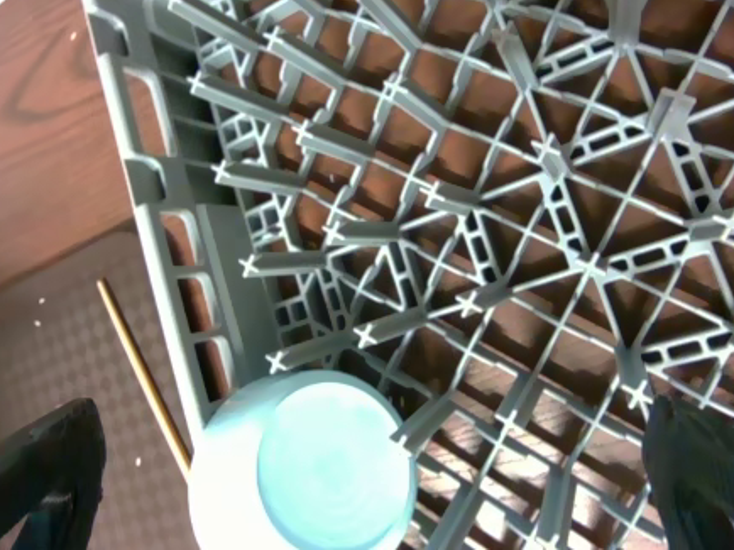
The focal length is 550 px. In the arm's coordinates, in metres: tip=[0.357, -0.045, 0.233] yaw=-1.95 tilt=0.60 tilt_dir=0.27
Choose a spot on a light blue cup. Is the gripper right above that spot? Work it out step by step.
Light blue cup: at (303, 481)
Where the gripper would land: (536, 319)
Gap right in the image ≈ -0.093 m
Gap up in the image ≈ -0.071 m
Image right, in the arm's axes = (cos(yaw), sin(yaw)) = (cos(-1.95), sin(-1.95)) = (-0.370, -0.929)
Image up, in the arm's axes = (-sin(yaw), cos(yaw)) = (0.929, -0.370)
Move = gap right × image right + gap up × image up = -0.093 × (-0.370, -0.929) + (-0.071) × (0.929, -0.370) = (-0.032, 0.113) m
Goal = tip + move = (0.357, -0.045) + (-0.032, 0.113) = (0.325, 0.068) m
Distance to move = √((-0.032)² + 0.113²) = 0.117 m
Lined up (within 0.02 m)? 0.117 ≥ 0.02, so no
